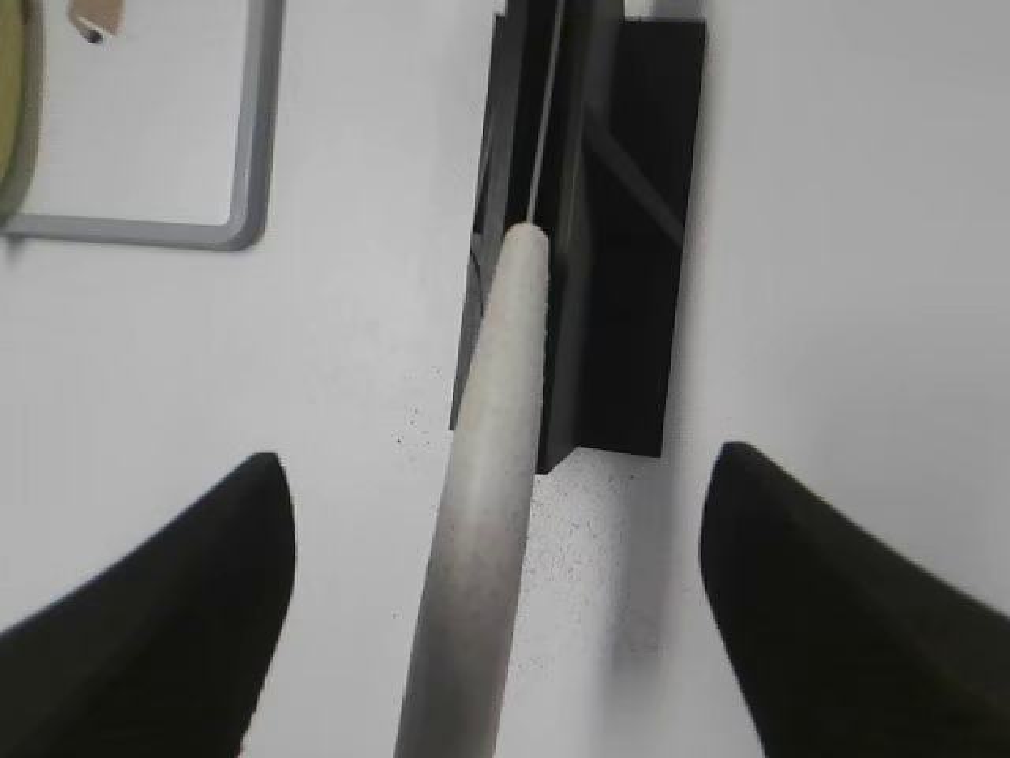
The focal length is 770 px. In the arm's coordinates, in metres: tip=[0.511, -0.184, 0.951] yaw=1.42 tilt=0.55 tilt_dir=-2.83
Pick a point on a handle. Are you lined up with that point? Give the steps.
Handle: at (482, 523)
Going straight down, the gripper lands at: (537, 489)
Offset right in the image ≈ -0.009 m
Offset up in the image ≈ -0.005 m
Image right, in the arm's axes = (cos(yaw), sin(yaw)) = (cos(1.42), sin(1.42)) = (0.150, 0.989)
Image up, in the arm's axes = (-sin(yaw), cos(yaw)) = (-0.989, 0.150)
Move = offset right × image right + offset up × image up = -0.009 × (0.150, 0.989) + (-0.005) × (-0.989, 0.150) = (0.004, -0.010) m
Goal = tip + move = (0.511, -0.184) + (0.004, -0.010) = (0.515, -0.194) m
Distance to move = √(0.004² + (-0.010)²) = 0.011 m
Lined up (within 0.02 m)? 0.011 < 0.02, so yes
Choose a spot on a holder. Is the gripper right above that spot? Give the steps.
Holder: at (616, 237)
Going straight down, the gripper lands at: (537, 489)
Offset right in the image ≈ 0.004 m
Offset up in the image ≈ 0.073 m
Image right, in the arm's axes = (cos(yaw), sin(yaw)) = (cos(1.42), sin(1.42)) = (0.150, 0.989)
Image up, in the arm's axes = (-sin(yaw), cos(yaw)) = (-0.989, 0.150)
Move = offset right × image right + offset up × image up = 0.004 × (0.150, 0.989) + 0.073 × (-0.989, 0.150) = (-0.072, 0.015) m
Goal = tip + move = (0.511, -0.184) + (-0.072, 0.015) = (0.439, -0.169) m
Distance to move = √((-0.072)² + 0.015²) = 0.074 m
Lined up (within 0.02 m)? 0.074 ≥ 0.02, so no
